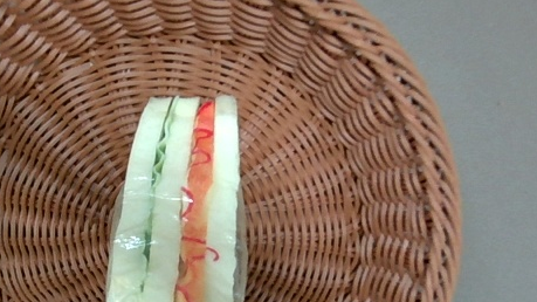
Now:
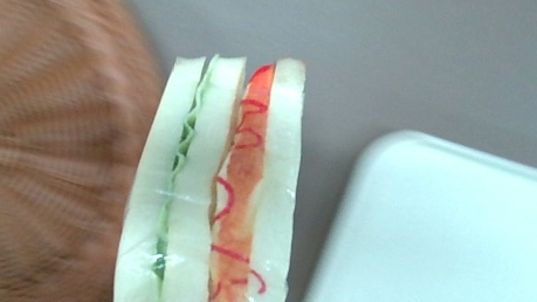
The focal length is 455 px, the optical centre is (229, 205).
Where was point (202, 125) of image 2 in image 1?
moved
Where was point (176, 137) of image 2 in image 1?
moved
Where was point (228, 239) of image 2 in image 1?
moved
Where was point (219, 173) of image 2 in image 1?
moved
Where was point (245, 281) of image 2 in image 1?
moved
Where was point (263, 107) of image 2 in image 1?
moved
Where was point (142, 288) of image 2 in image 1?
moved
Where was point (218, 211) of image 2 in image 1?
moved
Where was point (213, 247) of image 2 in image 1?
moved
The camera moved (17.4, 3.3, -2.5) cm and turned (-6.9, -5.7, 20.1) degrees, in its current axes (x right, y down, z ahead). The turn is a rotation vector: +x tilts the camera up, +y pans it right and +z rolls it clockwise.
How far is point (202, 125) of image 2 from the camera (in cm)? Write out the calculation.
In image 1: it moved, so can't triangulate
Estimated depth: about 14.8 cm
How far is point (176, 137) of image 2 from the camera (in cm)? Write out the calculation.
In image 1: it moved, so can't triangulate
Estimated depth: about 14.5 cm
